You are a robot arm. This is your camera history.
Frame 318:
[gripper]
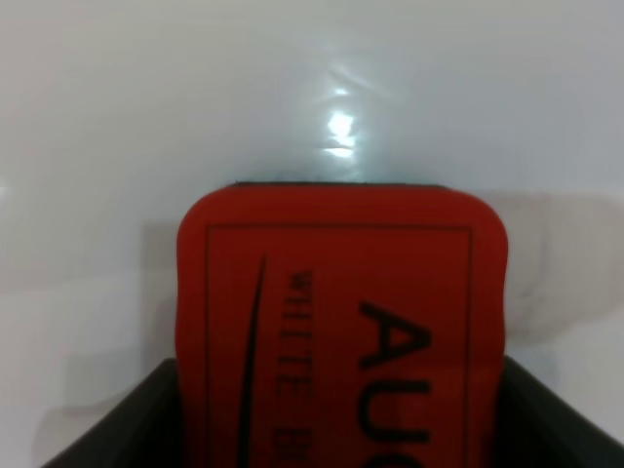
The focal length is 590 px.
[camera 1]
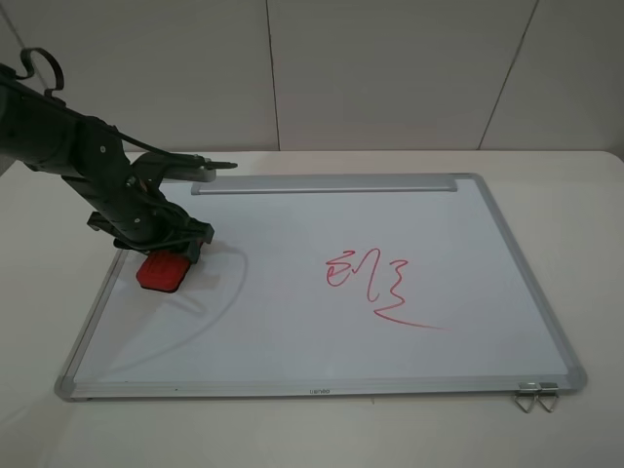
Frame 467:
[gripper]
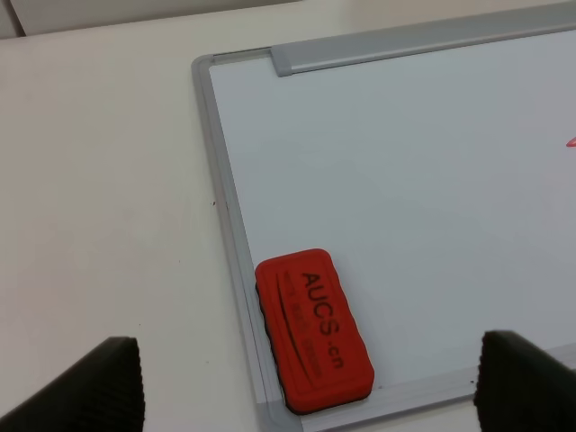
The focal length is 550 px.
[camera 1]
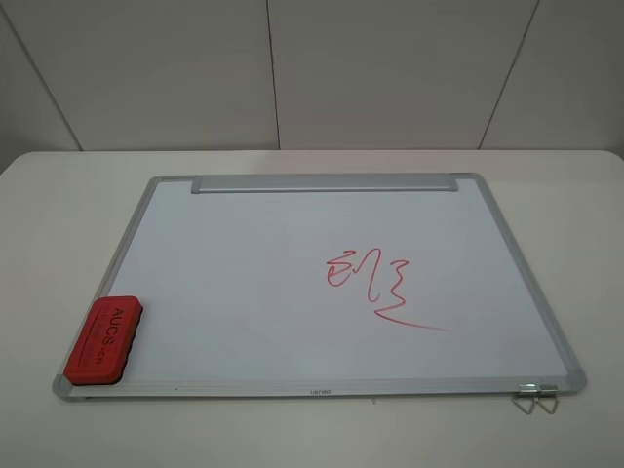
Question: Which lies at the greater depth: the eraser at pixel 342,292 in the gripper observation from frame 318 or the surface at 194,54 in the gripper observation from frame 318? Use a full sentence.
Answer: In terms of distance to the camera, between the eraser at pixel 342,292 in the gripper observation from frame 318 and the surface at 194,54 in the gripper observation from frame 318 the larger belongs to the surface at 194,54 in the gripper observation from frame 318.

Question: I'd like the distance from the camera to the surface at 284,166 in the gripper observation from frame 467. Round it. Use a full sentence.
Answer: The distance from the camera to the surface at 284,166 in the gripper observation from frame 467 comes out to 47 centimetres.

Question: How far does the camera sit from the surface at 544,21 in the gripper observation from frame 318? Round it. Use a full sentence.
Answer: The camera depth at the surface at 544,21 in the gripper observation from frame 318 is 11 centimetres.

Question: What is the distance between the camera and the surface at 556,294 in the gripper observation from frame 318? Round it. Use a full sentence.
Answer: As far as I can tell, the surface at 556,294 in the gripper observation from frame 318 is 12 centimetres from the camera.

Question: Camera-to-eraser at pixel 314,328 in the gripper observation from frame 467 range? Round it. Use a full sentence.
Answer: The estimated depth of the eraser at pixel 314,328 in the gripper observation from frame 467 from the camera is 36 centimetres.

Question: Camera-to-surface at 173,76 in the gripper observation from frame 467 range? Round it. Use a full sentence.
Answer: The camera is separated from the surface at 173,76 in the gripper observation from frame 467 by 54 centimetres.

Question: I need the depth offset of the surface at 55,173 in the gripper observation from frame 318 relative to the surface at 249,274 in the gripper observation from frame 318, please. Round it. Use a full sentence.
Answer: The surface at 55,173 in the gripper observation from frame 318 is farther from the camera than the surface at 249,274 in the gripper observation from frame 318 by 3 centimetres.

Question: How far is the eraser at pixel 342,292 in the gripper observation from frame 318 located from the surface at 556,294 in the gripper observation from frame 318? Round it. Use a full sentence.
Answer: Taking depth into account, the eraser at pixel 342,292 in the gripper observation from frame 318 and the surface at 556,294 in the gripper observation from frame 318 are 5 centimetres apart.

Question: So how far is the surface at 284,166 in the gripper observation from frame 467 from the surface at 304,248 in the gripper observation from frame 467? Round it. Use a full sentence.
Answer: The actual distance between the surface at 284,166 in the gripper observation from frame 467 and the surface at 304,248 in the gripper observation from frame 467 is close to 9 centimetres.

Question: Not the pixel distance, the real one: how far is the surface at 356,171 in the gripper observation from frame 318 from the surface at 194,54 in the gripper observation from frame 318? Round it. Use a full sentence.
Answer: The real-world distance between the surface at 356,171 in the gripper observation from frame 318 and the surface at 194,54 in the gripper observation from frame 318 is approximately 4 centimetres.

